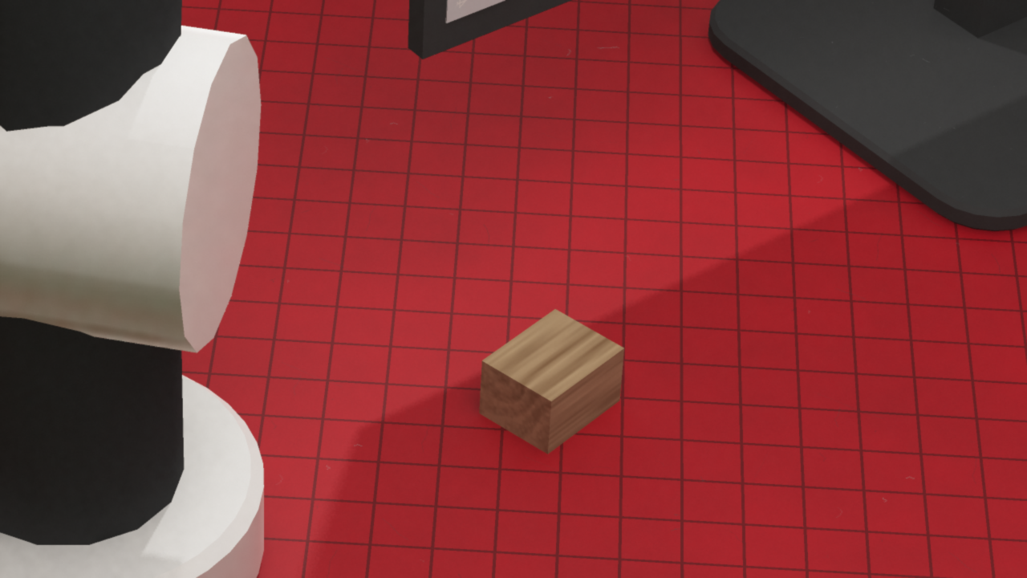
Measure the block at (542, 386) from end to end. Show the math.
Actual size ≈ 4.7 cm
Endpoints: (495, 422), (607, 338)
Apparent size = √((607 - 495)² + (422 - 338)²) = 140 px
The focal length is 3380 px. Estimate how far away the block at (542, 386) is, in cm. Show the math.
Depth = focal length · actual size / apparent size = 3380 · 4.7 / 140 = 113.5 cm
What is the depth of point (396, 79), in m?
1.284
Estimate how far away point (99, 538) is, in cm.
102.4
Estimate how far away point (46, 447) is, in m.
0.999
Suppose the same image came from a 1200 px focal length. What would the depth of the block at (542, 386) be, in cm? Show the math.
Depth = focal length · actual size / apparent size = 1200 · 4.7 / 140 = 40.3 cm
